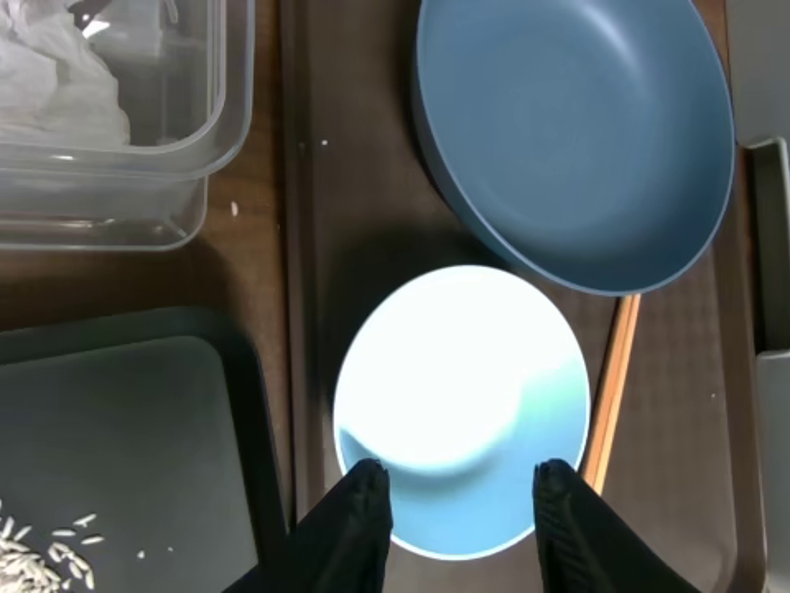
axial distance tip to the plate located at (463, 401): 0.143 m
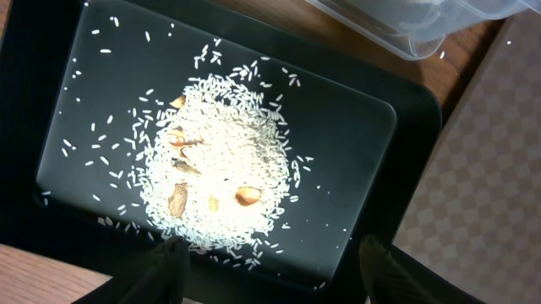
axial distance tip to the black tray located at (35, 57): 0.115 m
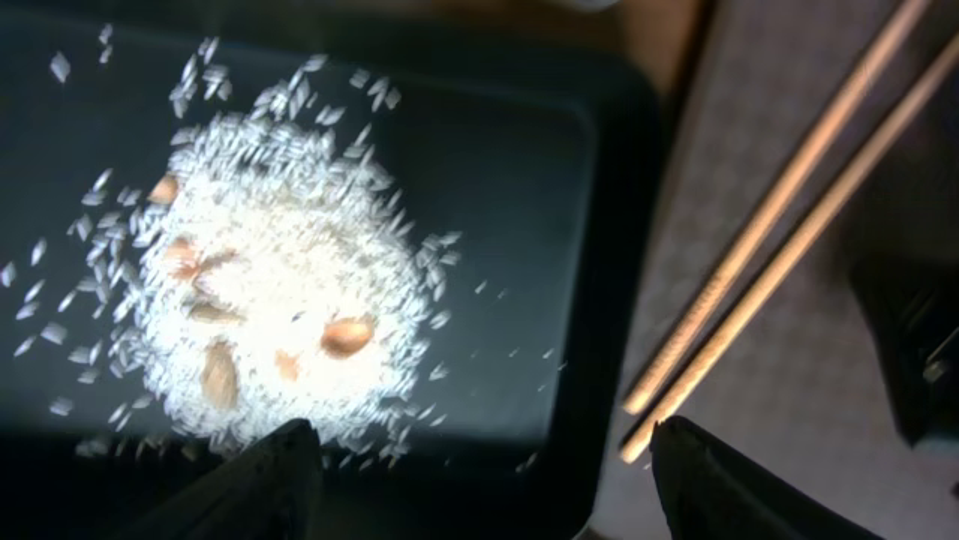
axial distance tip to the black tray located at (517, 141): 0.128 m
